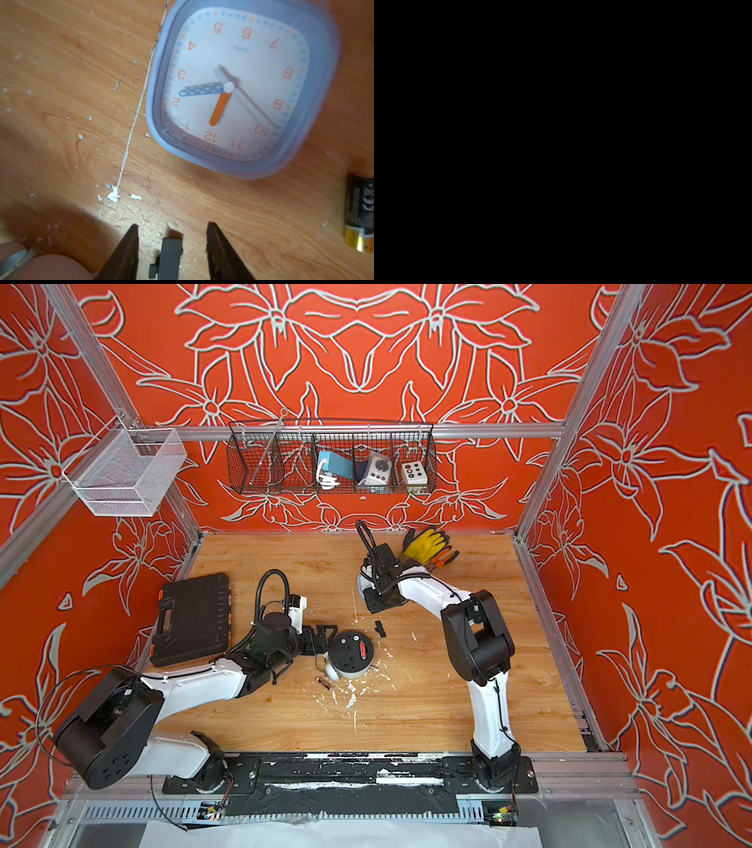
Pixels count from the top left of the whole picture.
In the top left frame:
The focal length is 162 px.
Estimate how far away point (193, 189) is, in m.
0.139
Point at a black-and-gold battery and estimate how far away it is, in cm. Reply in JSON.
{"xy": [360, 211], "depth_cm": 11.5}
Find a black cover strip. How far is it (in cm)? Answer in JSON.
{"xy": [170, 259], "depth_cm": 13.7}
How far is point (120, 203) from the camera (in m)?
0.148
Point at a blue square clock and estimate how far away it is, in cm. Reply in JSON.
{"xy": [241, 84], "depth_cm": 9.7}
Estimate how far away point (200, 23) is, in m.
0.097
